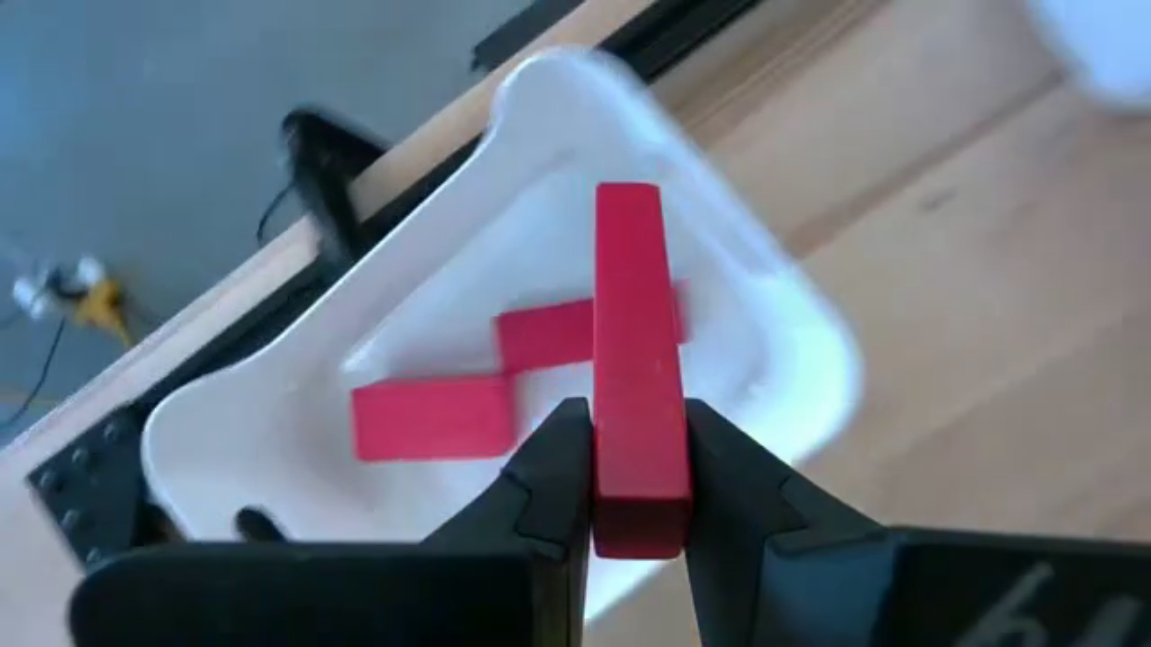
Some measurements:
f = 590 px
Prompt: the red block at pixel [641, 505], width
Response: approximately 0.014m

